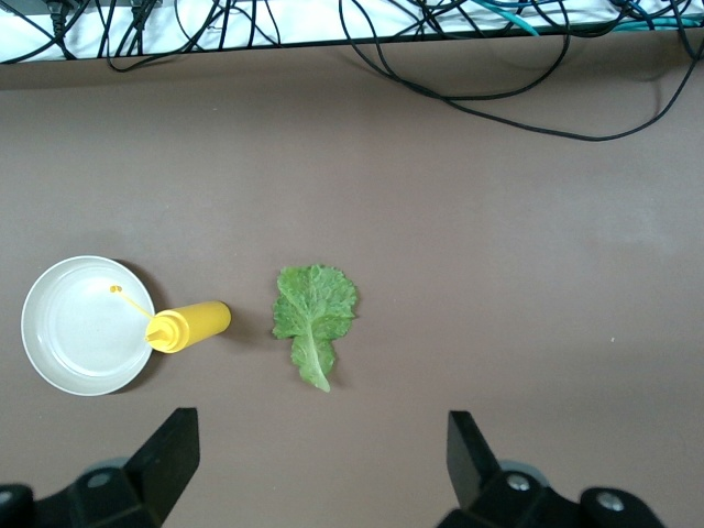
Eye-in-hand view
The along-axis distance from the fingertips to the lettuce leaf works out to 414 mm.
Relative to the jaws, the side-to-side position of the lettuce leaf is 41 mm to the left.
